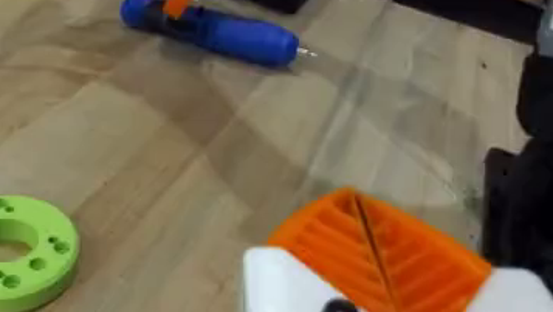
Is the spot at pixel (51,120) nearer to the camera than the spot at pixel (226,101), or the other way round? The spot at pixel (51,120).
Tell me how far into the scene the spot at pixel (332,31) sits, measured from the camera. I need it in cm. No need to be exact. 79 cm.
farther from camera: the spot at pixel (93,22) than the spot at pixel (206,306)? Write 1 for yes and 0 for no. 1
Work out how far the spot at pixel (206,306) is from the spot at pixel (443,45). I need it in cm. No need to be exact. 63 cm.
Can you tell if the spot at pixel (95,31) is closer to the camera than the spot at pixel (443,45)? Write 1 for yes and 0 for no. 1
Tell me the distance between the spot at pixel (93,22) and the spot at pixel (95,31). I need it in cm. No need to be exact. 3 cm.
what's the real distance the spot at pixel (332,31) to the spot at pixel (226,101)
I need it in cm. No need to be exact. 28 cm.
